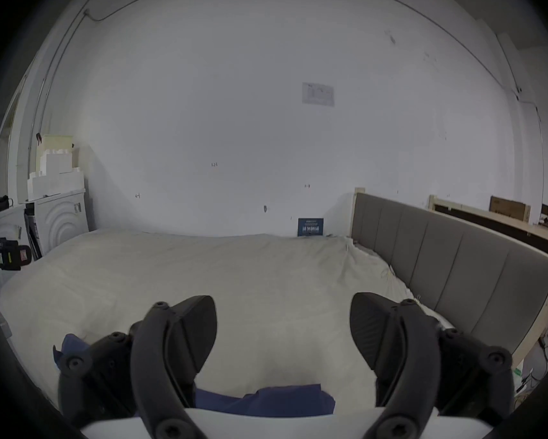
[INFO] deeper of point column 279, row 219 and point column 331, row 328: point column 279, row 219
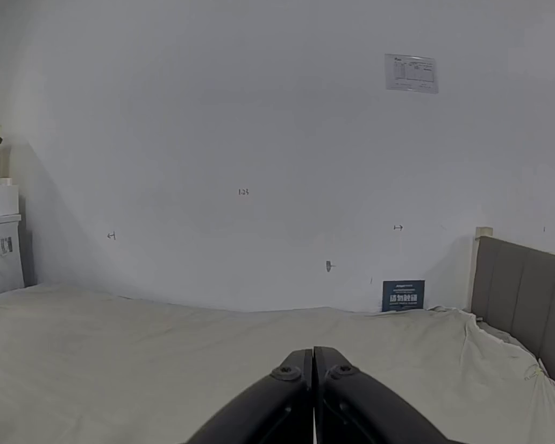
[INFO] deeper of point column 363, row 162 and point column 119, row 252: point column 119, row 252
